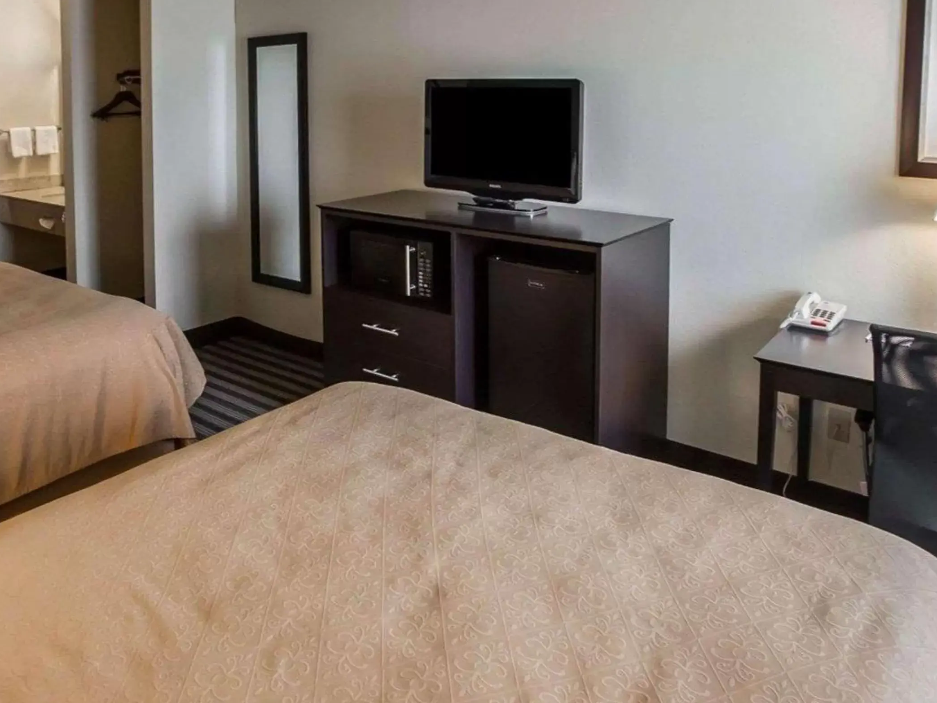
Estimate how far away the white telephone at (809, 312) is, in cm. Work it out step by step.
Opposite edges: (780, 327), (846, 307)
Real span across the line of sight ≈ 22.8 cm
Apparent span = √((846 − 780)² + (327 − 307)²) = 69 px
Focal length ≈ 930 px
Depth = focal length × real span ÷ apparent span = 930 × 22.8 ÷ 69 = 307.3 cm
